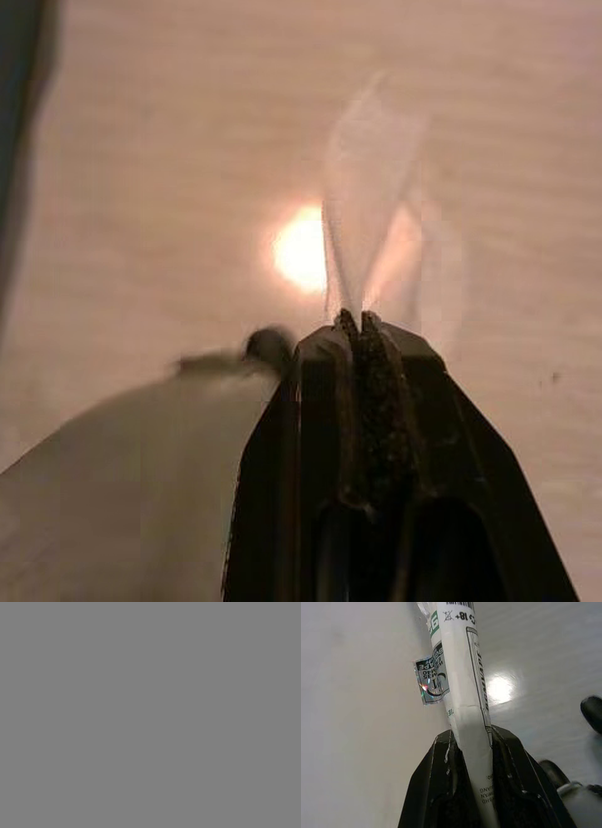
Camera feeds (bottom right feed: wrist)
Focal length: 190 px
| the long white printed packet at (461, 658) depth value | 0.066 meters. |
| the surface at (499, 768) depth value | 0.066 meters. |
| the surface at (469, 639) depth value | 0.067 meters. |
| the surface at (450, 639) depth value | 0.066 meters. |
| the surface at (428, 783) depth value | 0.060 meters. |
| the surface at (467, 694) depth value | 0.065 meters. |
| the surface at (467, 627) distance from viewpoint | 0.067 meters. |
